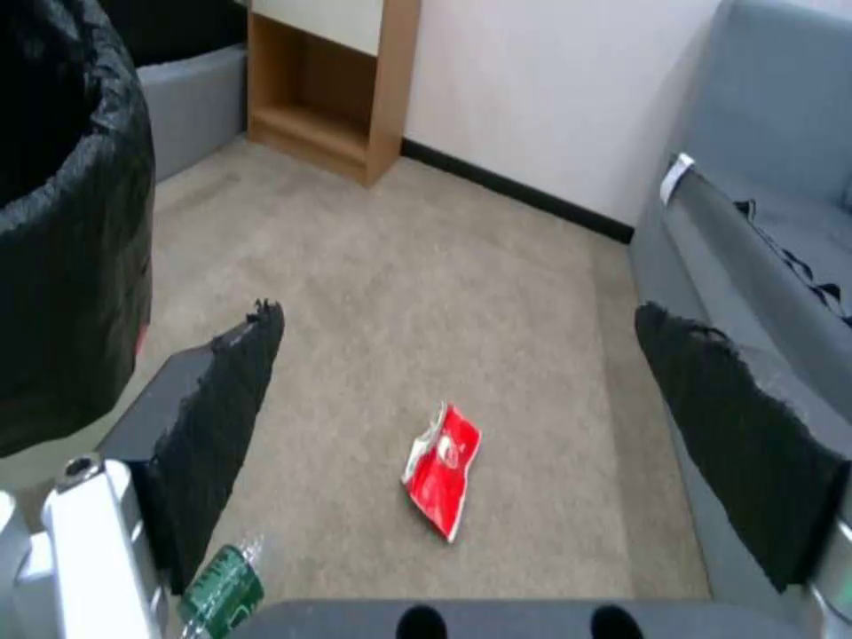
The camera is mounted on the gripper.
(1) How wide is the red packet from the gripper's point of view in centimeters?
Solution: around 8.8 centimetres
